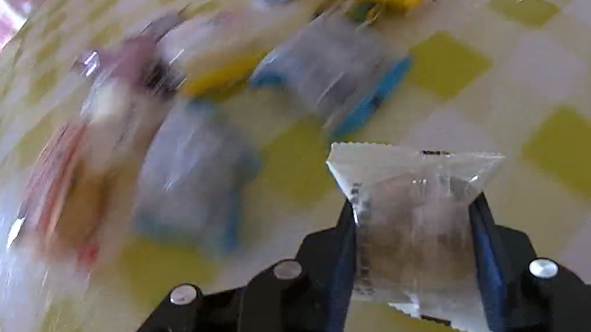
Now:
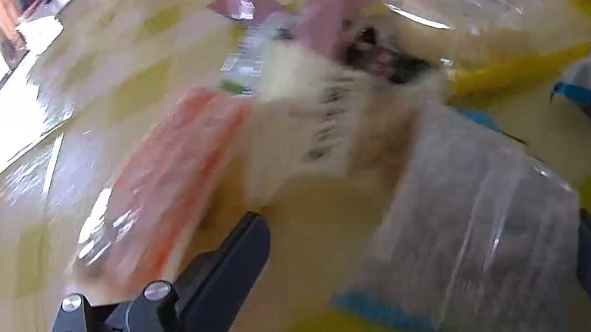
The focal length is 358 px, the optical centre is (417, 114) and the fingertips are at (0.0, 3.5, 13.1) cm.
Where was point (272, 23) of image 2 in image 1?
[105, 73]
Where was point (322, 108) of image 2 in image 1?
[122, 119]
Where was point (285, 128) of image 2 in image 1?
[104, 134]
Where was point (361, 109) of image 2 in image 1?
[142, 115]
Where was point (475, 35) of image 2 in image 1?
[194, 56]
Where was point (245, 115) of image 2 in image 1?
[83, 131]
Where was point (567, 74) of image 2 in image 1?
[258, 68]
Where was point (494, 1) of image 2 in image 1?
[215, 27]
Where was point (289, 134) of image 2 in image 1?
[106, 136]
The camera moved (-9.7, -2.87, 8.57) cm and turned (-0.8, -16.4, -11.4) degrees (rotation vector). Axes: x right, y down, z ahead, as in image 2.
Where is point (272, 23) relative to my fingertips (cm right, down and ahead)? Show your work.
Same point in image 1: (105, 73)
Lens distortion: too large to triangulate
Depth by eye ~ 18.6 cm
Right of the camera ~ -8.2 cm
Down from the camera ~ -5.1 cm
From the fingertips = (right, down, depth) - fingertips = (-8.2, -5.1, 18.6) - (0.0, 3.5, 13.1) = (-8.2, -8.6, 5.5) cm
Between the fingers? no
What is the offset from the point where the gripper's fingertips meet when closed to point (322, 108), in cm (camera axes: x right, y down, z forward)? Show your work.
Same point in image 1: (122, 119)
Lens distortion: too large to triangulate
Depth by eye ~ 13.6 cm
Right of the camera = (x - centre x) * depth / focal length = (322 - 417) * 13.6 / 358 = -3.6 cm
Down from the camera = (y - centre y) * depth / focal length = (108 - 114) * 13.6 / 358 = -0.2 cm
From the fingertips = (right, down, depth) - fingertips = (-3.6, -0.2, 13.6) - (0.0, 3.5, 13.1) = (-3.6, -3.7, 0.5) cm
Between the fingers? no
